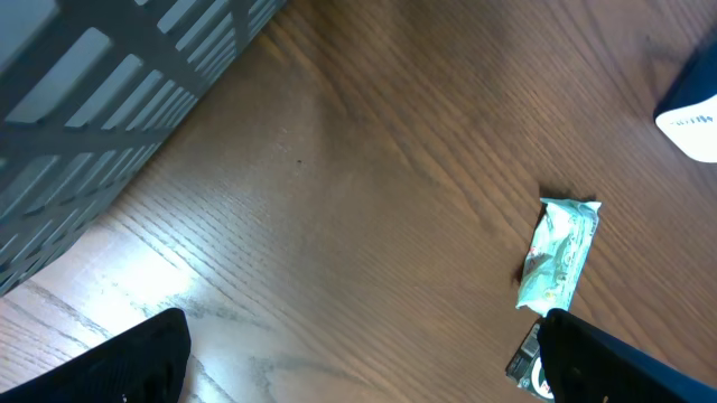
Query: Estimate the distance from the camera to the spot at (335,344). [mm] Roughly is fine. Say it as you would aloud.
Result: Three hundred twenty-two millimetres.
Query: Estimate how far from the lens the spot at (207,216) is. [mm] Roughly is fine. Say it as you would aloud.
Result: Two hundred eighty-four millimetres.
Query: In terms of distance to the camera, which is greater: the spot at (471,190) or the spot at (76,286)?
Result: The spot at (471,190).
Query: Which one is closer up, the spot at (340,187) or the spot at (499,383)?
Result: The spot at (340,187).
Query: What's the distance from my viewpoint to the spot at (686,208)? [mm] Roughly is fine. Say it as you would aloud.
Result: Four hundred millimetres.
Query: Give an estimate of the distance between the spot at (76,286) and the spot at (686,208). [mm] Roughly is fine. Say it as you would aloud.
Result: Five hundred ninety millimetres.
